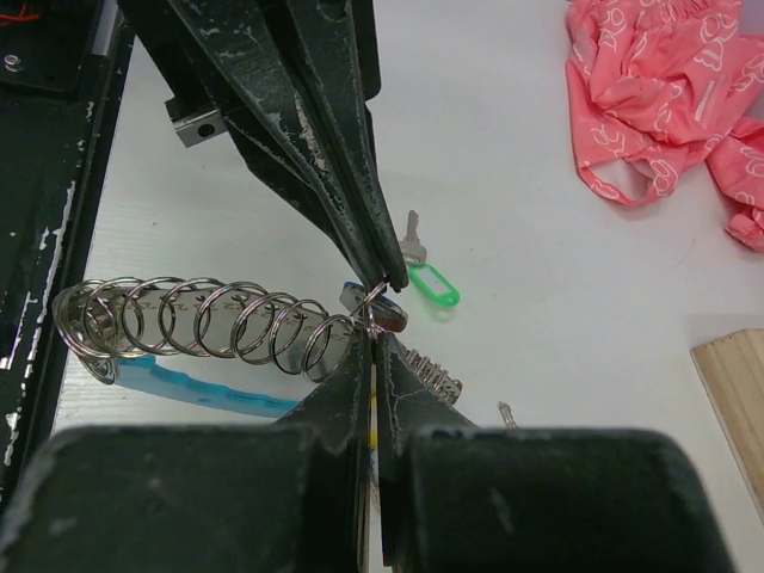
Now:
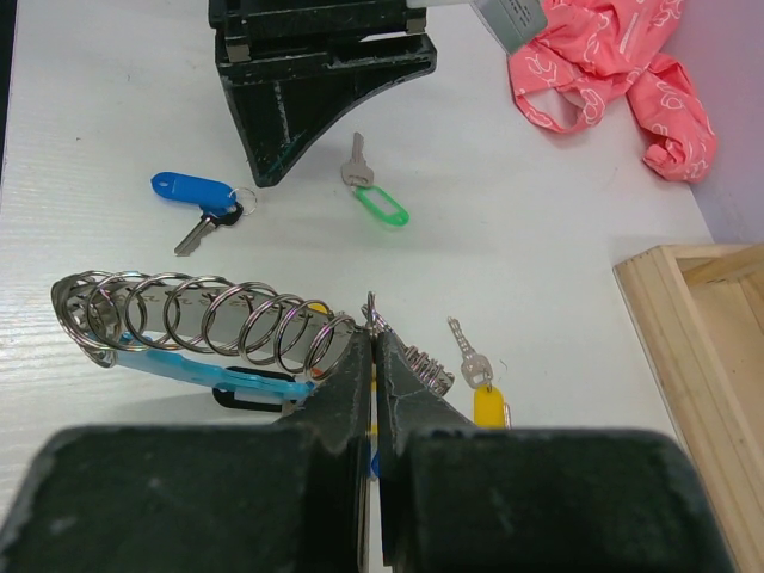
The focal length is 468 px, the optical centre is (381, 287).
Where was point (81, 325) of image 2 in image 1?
moved
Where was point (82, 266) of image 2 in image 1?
hidden
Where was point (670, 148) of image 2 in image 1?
[757, 218]
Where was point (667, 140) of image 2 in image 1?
[754, 209]
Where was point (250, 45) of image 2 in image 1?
moved
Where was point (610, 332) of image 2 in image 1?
[687, 424]
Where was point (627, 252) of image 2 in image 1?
[706, 334]
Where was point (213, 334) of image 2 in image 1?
moved
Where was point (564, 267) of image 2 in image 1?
[631, 350]
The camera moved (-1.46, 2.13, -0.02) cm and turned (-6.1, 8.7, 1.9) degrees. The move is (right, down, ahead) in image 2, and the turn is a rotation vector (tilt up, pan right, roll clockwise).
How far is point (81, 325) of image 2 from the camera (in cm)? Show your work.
In image 1: it moved, so can't triangulate
Depth by eye ~ 12.5 cm
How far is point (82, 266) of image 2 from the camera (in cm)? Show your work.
In image 1: hidden, so can't triangulate
Depth by eye ~ 24.3 cm
